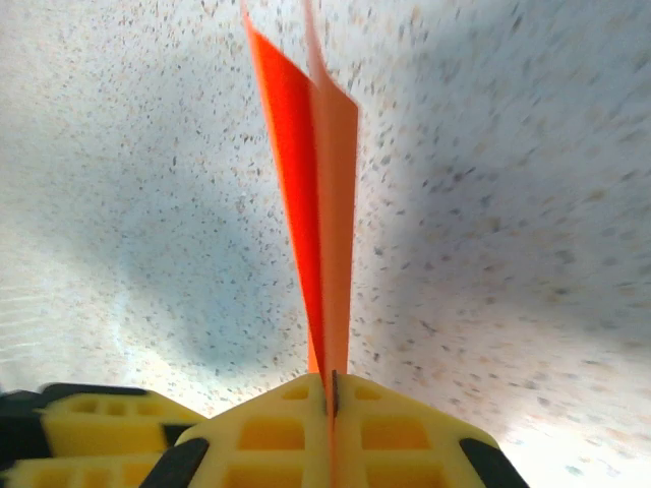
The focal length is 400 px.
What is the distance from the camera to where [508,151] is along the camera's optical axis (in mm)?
127

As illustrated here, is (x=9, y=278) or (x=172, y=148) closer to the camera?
(x=172, y=148)

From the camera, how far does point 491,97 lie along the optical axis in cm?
12.9

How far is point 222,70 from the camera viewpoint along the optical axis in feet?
0.679

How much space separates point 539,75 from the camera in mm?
121

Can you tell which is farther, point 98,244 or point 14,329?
point 14,329

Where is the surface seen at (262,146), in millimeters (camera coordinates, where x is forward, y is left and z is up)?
(192, 31, 49)

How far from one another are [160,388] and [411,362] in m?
0.182

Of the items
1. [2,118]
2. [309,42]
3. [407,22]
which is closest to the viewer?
[407,22]

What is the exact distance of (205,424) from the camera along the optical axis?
0.067 meters

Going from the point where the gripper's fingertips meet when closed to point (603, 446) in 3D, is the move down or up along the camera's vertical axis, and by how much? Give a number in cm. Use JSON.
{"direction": "down", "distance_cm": 2.4}

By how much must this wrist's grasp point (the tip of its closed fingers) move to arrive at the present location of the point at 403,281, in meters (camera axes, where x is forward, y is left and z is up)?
(0.058, -0.028, 0.022)

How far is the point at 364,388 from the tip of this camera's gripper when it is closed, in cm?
1.5

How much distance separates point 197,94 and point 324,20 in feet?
0.293

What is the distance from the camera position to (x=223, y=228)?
8.33 inches

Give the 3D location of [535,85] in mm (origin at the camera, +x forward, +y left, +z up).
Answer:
(122, -64, 50)

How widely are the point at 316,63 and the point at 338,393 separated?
0.142 metres

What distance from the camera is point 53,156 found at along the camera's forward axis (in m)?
0.342

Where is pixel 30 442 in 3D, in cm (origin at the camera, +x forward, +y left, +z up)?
(13.6, 10.3, -6.7)

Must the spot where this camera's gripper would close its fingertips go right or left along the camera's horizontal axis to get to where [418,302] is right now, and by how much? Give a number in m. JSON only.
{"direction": "right", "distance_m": 0.033}

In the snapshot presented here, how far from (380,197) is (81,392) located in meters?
0.143

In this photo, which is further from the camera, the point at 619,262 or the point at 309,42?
the point at 309,42

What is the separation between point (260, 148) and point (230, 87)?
0.132 ft

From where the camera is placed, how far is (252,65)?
7.63 inches

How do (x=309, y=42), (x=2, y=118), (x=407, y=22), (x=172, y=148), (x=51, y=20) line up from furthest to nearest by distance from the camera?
(x=2, y=118) > (x=51, y=20) > (x=172, y=148) > (x=309, y=42) > (x=407, y=22)

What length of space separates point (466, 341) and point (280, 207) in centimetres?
10.0

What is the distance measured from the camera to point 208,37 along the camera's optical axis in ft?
0.697
